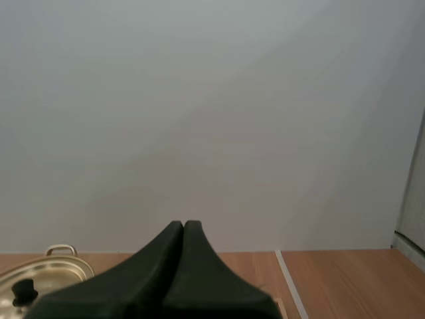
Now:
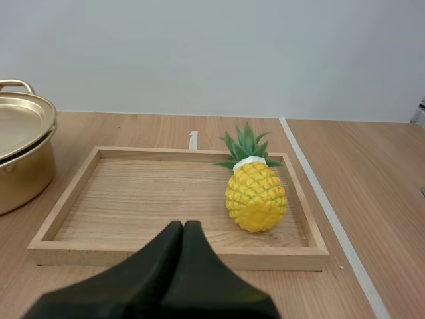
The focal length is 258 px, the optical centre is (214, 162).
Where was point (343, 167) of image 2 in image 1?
[333, 307]
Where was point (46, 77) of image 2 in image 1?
[82, 227]
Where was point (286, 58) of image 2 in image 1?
[274, 205]
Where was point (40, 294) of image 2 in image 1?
out of view
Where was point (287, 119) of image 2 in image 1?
[282, 251]
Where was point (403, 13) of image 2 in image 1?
[358, 172]
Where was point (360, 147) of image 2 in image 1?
[348, 281]
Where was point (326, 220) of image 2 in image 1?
out of view
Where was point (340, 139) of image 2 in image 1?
[329, 273]
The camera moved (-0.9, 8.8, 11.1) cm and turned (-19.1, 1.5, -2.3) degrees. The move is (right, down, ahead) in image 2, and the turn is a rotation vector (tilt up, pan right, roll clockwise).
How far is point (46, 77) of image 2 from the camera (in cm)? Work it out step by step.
Same point in image 1: (82, 227)
Lens distortion: small
Corrected for the turn = (82, 227) rotated by (19.1, -1.5, 2.3) degrees = (76, 135)
Shift in y = 135 - 77 = 58 px
Pixels from centre = 135 - 162 = -27 px
Depth = (focal length * move down - pixels from centre * move ahead) / shift = (258 * 8.8 - (-27) * 11.1) / 58 = (2270.4 - (-299.7)) / 58 = 2570.1 / 58 = 44.3 cm
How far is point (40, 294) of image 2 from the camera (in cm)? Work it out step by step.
Same point in image 1: out of view, so can't triangulate
Depth ~ 20.9 cm
